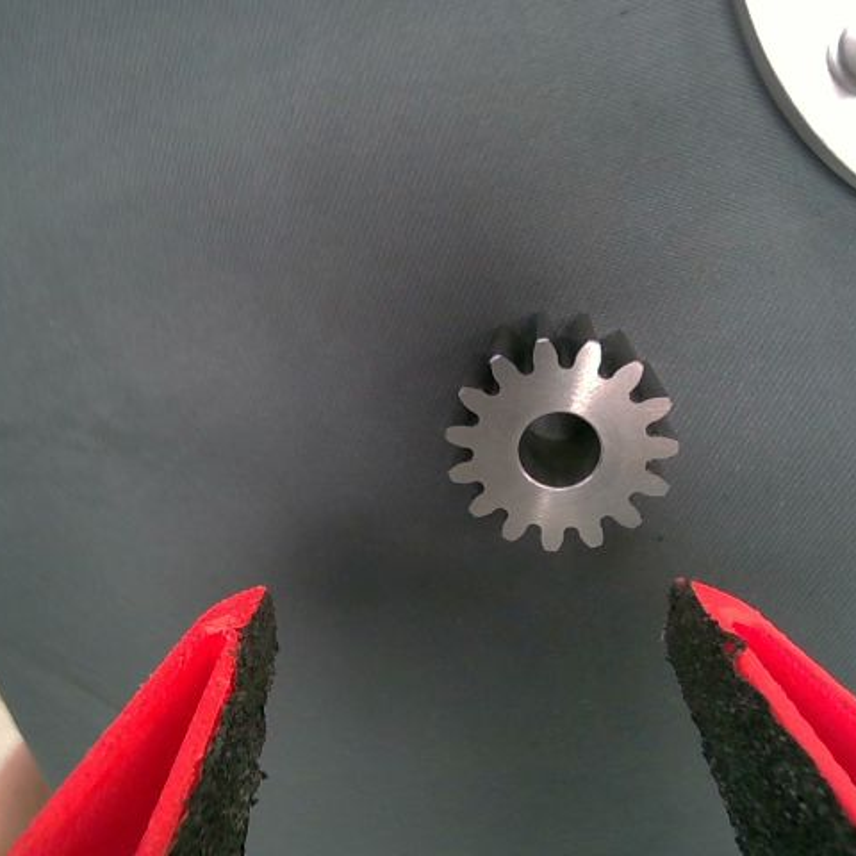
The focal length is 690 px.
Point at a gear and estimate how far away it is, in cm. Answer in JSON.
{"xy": [575, 393], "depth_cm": 12.0}
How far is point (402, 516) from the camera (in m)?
0.162
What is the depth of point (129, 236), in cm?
14.7
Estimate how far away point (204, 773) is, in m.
0.067
